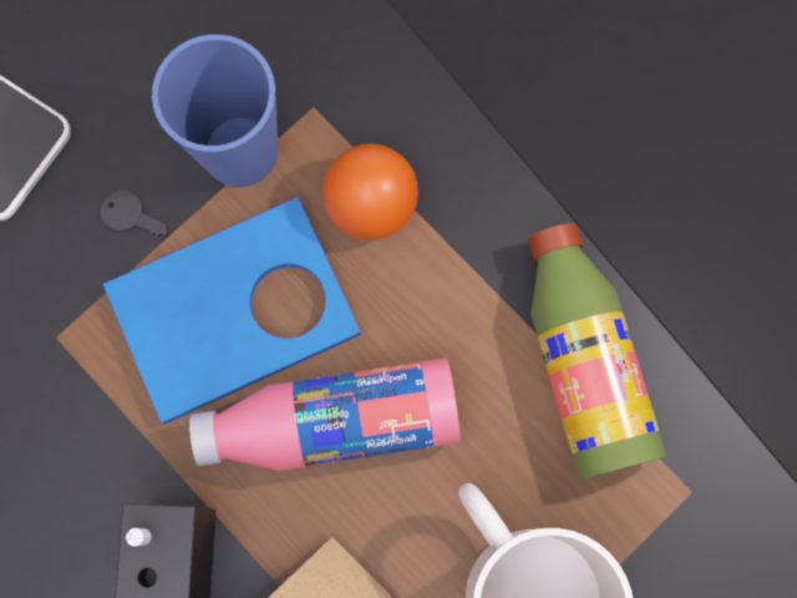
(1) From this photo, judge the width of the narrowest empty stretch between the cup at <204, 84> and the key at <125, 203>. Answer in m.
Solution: 0.042 m
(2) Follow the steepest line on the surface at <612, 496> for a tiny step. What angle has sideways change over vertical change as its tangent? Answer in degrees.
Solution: 90°
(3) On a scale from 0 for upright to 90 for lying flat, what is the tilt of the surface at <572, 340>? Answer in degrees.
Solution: 65°
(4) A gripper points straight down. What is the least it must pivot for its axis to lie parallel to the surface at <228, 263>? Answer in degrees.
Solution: 90°
